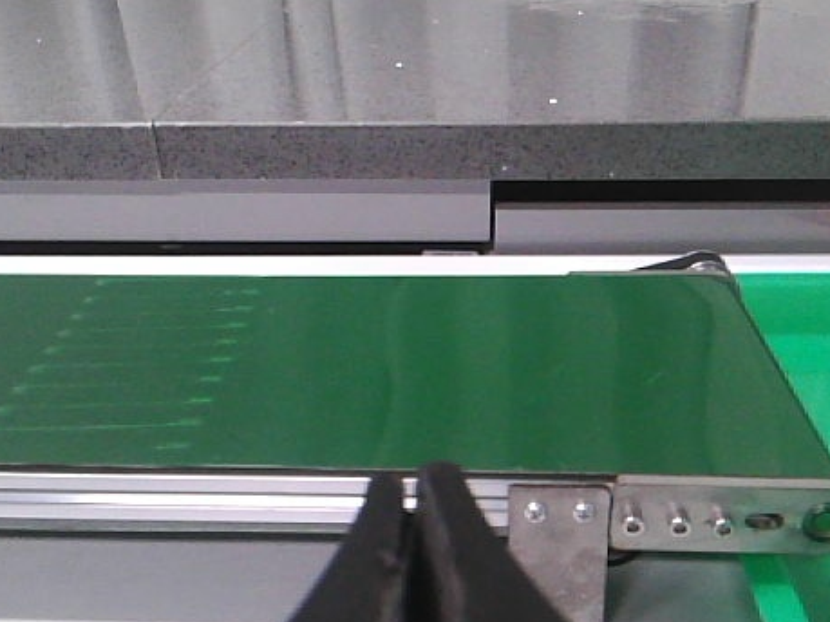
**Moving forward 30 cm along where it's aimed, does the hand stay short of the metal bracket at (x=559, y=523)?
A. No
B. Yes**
A

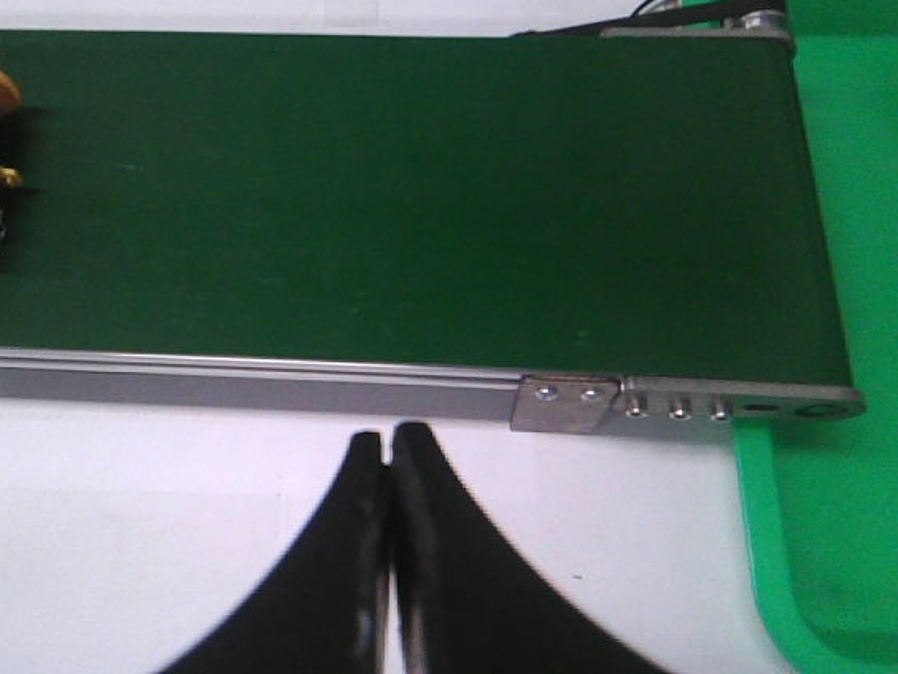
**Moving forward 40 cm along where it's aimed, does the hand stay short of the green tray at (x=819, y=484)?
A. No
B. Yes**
A

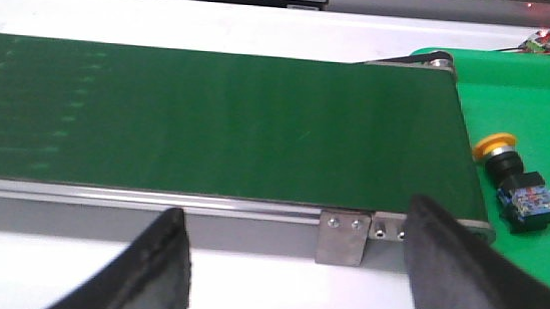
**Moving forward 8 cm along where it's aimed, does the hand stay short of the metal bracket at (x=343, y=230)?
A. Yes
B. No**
A

